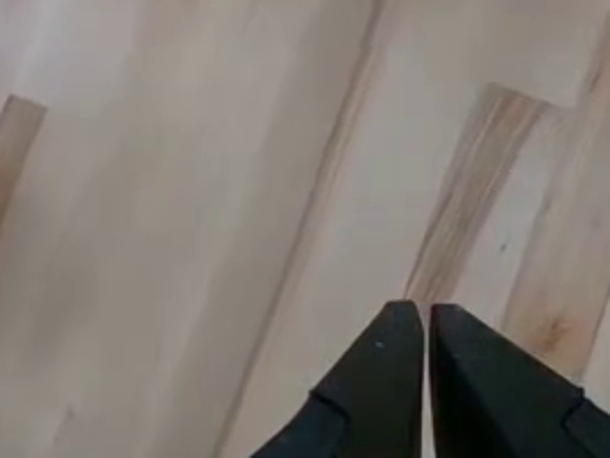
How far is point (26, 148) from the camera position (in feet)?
1.228

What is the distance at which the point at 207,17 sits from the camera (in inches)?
14.11

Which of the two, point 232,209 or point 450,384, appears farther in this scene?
point 232,209

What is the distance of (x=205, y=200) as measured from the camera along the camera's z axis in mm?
354

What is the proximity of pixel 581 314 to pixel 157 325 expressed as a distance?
19.5 cm

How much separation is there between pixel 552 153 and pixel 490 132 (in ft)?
0.094

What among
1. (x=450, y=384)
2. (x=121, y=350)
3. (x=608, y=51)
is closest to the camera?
(x=450, y=384)

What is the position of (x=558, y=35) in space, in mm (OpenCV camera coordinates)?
(115, -88, 323)

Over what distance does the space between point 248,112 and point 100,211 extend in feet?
0.285

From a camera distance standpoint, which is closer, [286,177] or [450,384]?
[450,384]

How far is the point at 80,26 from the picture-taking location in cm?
37.2

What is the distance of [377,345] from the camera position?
0.089 meters

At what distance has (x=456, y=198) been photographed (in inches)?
12.96

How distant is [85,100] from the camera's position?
1.211 ft

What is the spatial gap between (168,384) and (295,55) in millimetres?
166

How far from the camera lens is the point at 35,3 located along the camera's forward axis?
14.87 inches

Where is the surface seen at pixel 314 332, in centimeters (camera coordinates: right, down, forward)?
(0.5, 4.7, 34.0)

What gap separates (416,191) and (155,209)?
12.5cm

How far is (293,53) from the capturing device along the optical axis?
0.348 metres

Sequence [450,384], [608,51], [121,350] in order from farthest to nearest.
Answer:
1. [121,350]
2. [608,51]
3. [450,384]

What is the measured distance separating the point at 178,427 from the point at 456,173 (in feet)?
0.575

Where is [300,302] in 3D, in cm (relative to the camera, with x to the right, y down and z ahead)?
(-0.2, 3.4, 34.2)
